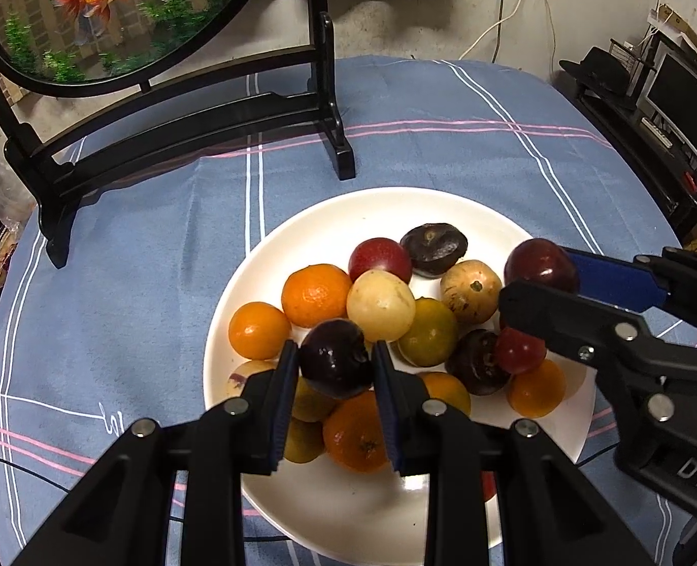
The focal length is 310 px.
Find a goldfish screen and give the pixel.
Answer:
(121, 8)

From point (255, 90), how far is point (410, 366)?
0.405m

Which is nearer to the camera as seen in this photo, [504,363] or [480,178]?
[504,363]

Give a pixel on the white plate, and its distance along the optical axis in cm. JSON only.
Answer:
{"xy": [313, 515], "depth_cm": 13.6}

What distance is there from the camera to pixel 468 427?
0.235 ft

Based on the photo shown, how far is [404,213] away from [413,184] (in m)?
0.063

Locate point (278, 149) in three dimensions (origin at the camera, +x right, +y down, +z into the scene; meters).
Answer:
(-0.075, -0.144, 0.307)

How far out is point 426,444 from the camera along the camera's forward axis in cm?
7.2

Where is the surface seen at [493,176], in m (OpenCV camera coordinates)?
(0.145, -0.103, 0.273)

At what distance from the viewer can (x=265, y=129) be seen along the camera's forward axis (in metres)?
0.286

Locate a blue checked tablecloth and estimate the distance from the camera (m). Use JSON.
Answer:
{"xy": [131, 272], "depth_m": 0.227}

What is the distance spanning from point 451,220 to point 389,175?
88 mm

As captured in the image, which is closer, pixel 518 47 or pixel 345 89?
pixel 345 89

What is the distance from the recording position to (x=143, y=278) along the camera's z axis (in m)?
0.224

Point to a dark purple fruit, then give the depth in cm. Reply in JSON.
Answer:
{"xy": [335, 356], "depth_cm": 11.2}

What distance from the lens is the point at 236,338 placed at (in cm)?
16.8

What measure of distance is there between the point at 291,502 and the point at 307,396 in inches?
2.62

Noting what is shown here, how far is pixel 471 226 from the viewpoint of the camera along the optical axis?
224 millimetres

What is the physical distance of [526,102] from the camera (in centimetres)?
34.1

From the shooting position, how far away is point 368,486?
0.512ft
